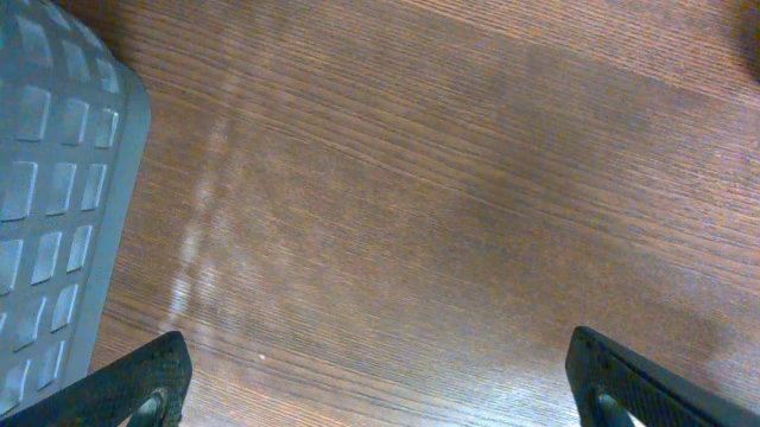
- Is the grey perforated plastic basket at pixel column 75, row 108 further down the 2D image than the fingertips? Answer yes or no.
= no
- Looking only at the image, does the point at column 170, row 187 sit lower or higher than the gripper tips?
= higher
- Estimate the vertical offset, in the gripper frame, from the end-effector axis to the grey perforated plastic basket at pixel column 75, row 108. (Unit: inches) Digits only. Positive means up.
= 1.5
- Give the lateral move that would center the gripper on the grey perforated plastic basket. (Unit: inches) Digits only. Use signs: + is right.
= -5.8
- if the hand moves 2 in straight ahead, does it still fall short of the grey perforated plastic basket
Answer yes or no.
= yes
